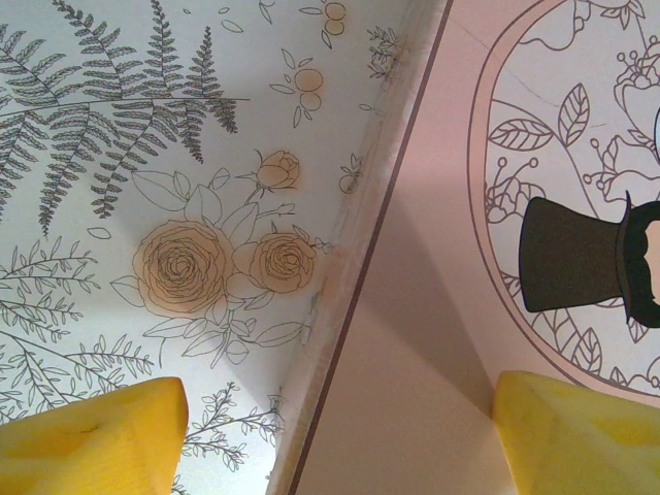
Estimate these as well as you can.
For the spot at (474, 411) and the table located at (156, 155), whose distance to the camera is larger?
The table located at (156, 155)

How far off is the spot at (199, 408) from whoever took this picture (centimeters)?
16.3 centimeters

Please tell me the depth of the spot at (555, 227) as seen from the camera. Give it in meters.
0.094 meters

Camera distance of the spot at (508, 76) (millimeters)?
95 millimeters

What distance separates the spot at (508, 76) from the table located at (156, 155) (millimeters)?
138 millimeters

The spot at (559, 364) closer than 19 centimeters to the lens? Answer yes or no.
Yes

